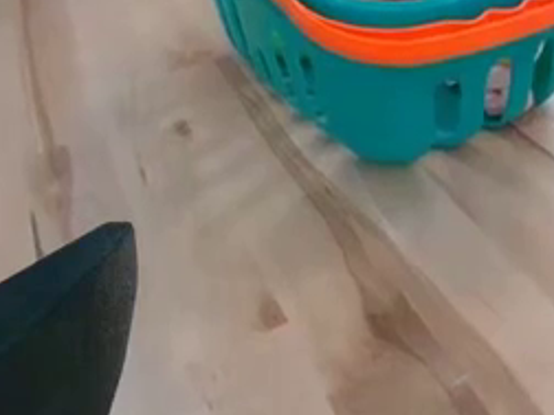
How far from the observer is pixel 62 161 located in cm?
38.3

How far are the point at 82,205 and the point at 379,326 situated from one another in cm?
16.1

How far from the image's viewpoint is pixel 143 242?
1.055 ft

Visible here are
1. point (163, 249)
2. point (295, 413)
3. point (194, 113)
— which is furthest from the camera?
point (194, 113)

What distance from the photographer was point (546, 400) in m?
0.23

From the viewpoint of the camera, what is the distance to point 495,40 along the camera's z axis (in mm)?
255

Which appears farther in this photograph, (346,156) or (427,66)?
(346,156)

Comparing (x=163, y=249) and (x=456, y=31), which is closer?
(x=456, y=31)

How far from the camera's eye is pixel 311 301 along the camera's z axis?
279mm

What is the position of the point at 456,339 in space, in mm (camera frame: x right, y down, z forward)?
(63, 46, 255)

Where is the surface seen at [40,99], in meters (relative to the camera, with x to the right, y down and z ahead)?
(-0.145, -0.067, 0.441)

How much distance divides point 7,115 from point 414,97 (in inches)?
10.35

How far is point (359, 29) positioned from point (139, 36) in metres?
0.28

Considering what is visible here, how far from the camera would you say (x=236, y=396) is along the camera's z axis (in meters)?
0.25

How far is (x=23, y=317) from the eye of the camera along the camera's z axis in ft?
0.25

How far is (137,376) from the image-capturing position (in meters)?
0.27

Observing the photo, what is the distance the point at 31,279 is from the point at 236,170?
26.7 cm

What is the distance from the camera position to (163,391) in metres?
0.26

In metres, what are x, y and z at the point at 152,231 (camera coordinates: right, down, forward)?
(-0.055, 0.010, 0.326)

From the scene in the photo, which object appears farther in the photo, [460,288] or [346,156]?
[346,156]

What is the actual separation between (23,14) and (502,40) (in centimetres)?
42.7

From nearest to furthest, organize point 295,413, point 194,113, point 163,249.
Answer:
point 295,413, point 163,249, point 194,113

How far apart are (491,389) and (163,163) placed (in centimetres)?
19.9
